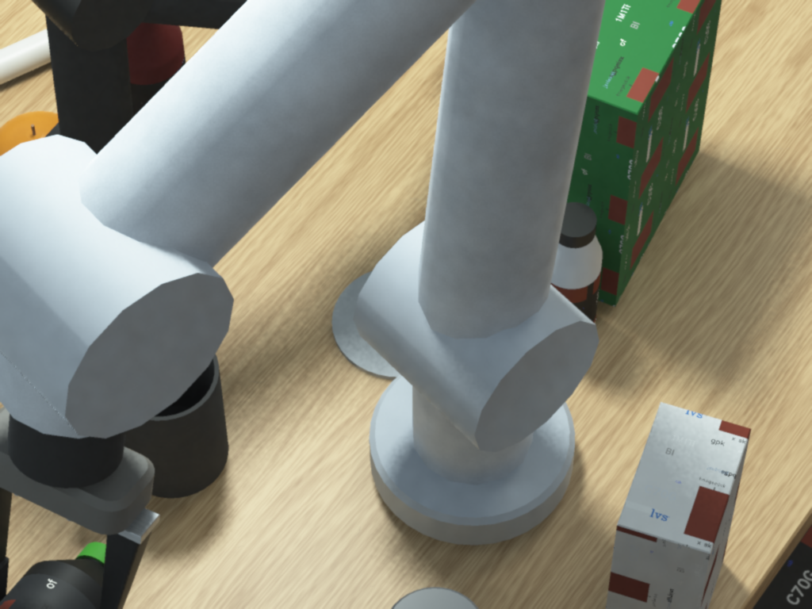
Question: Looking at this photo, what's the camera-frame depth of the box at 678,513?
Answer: 1.52 m

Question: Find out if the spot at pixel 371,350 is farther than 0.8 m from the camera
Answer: yes

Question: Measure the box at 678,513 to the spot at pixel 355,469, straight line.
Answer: 0.30 m

